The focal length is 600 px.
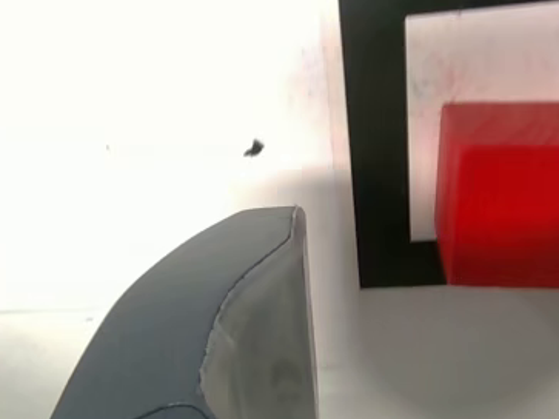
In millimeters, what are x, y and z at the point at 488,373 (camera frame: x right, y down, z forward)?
(79, 62, 219)

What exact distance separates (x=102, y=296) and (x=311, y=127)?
10.3cm

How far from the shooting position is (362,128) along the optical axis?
0.187m

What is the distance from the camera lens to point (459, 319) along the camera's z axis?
8.30 inches

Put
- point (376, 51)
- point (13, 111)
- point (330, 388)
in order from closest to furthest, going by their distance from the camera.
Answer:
point (376, 51)
point (13, 111)
point (330, 388)

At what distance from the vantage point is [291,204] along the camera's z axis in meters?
0.200

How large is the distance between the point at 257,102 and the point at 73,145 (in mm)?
63

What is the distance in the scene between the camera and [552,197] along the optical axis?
0.146 m

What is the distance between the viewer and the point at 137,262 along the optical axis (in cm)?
21.7

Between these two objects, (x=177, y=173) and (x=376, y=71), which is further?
(x=177, y=173)

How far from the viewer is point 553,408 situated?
0.222m

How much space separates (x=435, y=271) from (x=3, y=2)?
158 millimetres

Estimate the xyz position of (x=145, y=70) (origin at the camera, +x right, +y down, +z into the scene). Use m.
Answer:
(-0.040, -0.042, 0.187)

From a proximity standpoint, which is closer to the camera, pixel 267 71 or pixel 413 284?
pixel 267 71

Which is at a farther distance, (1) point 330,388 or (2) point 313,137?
(1) point 330,388

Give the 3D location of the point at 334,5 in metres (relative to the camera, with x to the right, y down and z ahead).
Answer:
(0.016, -0.057, 0.173)

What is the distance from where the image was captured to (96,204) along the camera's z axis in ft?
0.685

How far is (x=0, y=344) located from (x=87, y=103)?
0.369 ft

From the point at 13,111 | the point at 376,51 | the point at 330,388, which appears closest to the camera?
the point at 376,51

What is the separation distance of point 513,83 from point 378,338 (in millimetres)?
99

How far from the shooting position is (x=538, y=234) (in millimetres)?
150

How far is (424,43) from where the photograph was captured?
17.5cm
